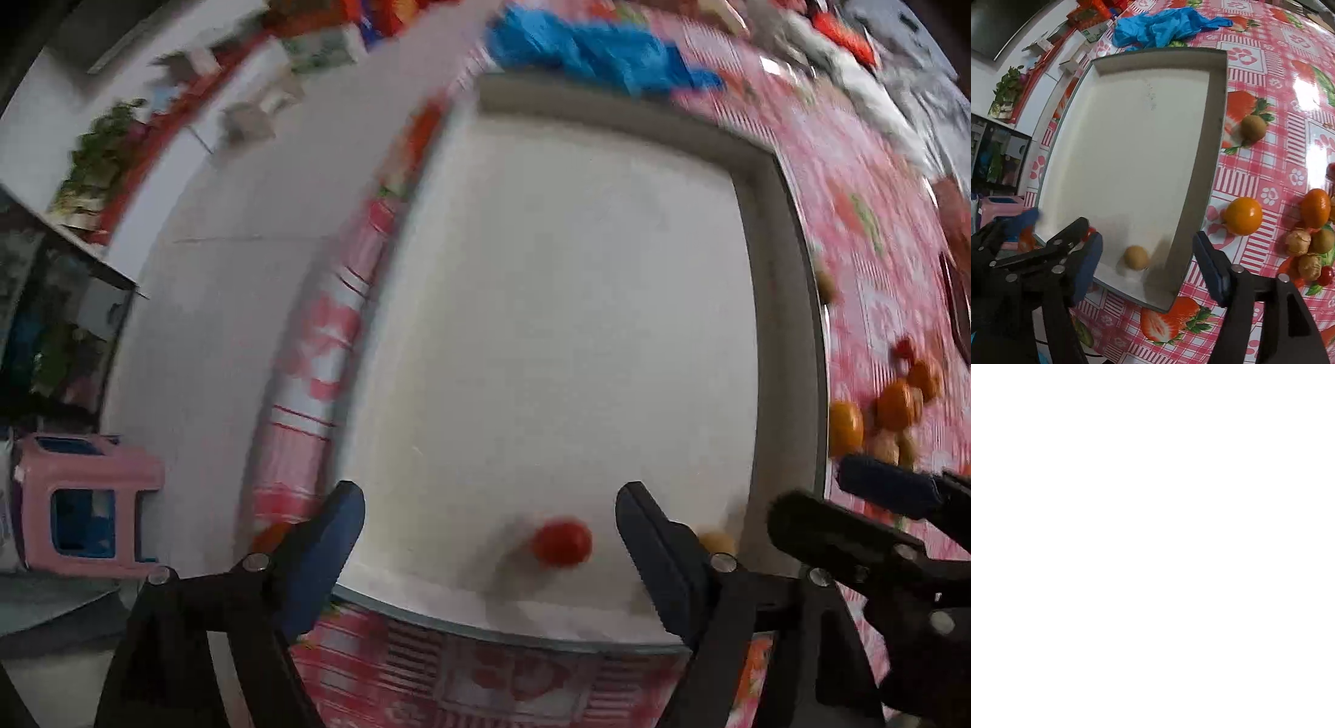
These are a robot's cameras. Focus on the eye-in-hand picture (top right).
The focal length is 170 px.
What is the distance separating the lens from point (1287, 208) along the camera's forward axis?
0.135 m

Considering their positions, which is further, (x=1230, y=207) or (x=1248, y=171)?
(x=1248, y=171)

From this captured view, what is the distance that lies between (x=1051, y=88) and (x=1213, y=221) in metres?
1.630

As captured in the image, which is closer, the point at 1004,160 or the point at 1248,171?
the point at 1248,171

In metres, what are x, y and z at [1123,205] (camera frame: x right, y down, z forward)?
(-0.033, 0.027, 0.191)

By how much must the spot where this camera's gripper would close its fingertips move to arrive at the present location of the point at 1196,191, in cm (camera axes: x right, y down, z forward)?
(4.7, -3.5, 4.1)

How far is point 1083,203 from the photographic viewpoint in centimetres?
21.1

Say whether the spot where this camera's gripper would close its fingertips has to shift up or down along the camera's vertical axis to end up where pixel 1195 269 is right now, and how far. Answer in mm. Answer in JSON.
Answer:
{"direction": "down", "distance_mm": 44}

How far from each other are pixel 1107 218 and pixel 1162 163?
0.297 feet

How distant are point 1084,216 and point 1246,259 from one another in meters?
0.197

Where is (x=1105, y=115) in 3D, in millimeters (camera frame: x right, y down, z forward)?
(-67, -95, 227)

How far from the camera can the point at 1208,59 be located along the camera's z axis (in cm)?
17.1

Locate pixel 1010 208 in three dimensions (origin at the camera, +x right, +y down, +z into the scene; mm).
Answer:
(-963, 164, 866)

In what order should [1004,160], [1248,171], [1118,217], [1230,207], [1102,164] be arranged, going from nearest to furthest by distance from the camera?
[1230,207] → [1248,171] → [1118,217] → [1102,164] → [1004,160]

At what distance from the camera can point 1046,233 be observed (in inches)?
8.55

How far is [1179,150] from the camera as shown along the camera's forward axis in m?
0.182

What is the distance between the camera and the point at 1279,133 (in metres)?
0.149

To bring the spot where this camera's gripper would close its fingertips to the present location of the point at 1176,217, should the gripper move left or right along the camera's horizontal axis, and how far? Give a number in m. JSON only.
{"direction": "right", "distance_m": 0.027}

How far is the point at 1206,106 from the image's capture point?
18.0 cm

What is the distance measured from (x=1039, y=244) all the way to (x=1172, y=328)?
0.768 feet

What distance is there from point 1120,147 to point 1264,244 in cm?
19.5

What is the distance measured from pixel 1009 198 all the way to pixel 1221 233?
56.17 inches

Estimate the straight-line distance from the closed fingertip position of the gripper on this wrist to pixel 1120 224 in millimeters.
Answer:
70

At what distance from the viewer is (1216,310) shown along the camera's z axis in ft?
0.448

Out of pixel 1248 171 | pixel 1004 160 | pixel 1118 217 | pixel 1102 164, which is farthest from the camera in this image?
pixel 1004 160

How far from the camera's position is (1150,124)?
199 mm

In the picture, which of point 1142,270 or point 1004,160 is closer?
point 1142,270
